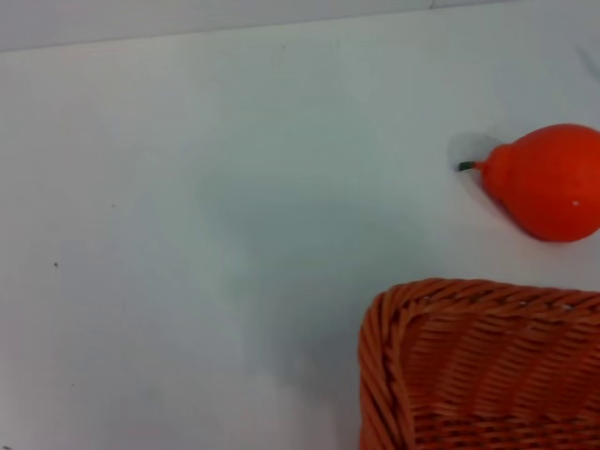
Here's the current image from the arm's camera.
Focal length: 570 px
Give the pixel coordinates of the basket.
(x=478, y=366)
Does point (x=204, y=88) lie farther from the camera than point (x=244, y=242)? True or false?
True.
Say the depth of point (x=192, y=352). Roughly is fine.
0.27m.
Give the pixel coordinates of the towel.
Not in this picture.
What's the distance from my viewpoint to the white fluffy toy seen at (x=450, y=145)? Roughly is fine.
Not in the image.
